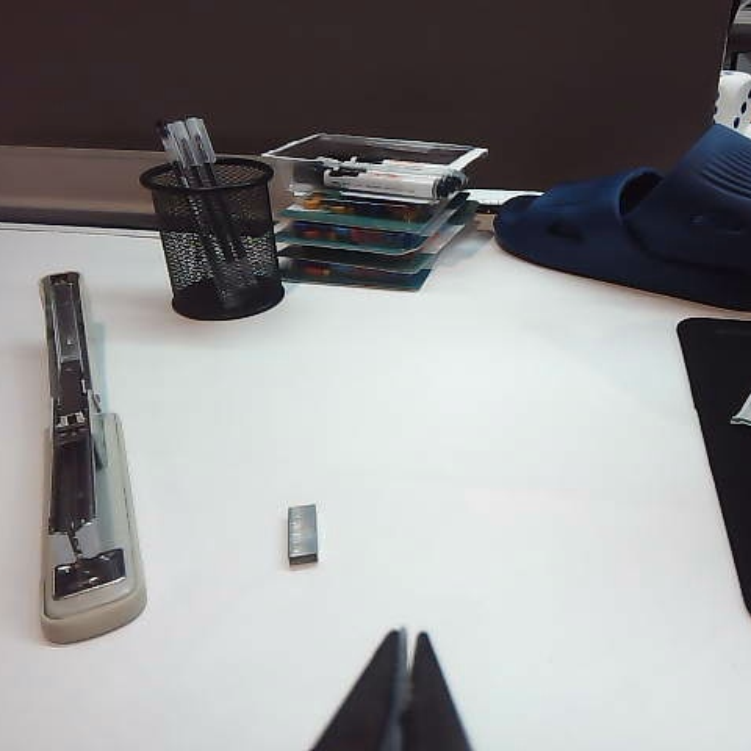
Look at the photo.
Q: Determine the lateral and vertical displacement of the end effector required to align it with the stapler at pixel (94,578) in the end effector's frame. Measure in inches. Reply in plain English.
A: Move 5.9 inches left and 5.6 inches down.
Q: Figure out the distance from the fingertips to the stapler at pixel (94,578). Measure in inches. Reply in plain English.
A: Approximately 9.8 inches.
